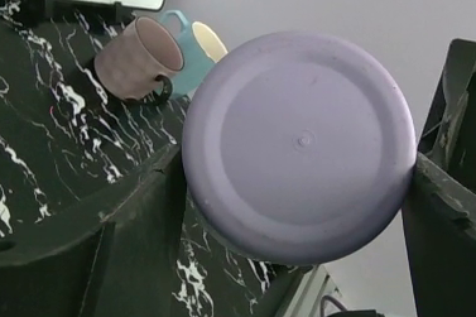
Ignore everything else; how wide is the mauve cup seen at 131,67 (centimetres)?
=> 11.5cm
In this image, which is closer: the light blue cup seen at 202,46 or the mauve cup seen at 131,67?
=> the mauve cup
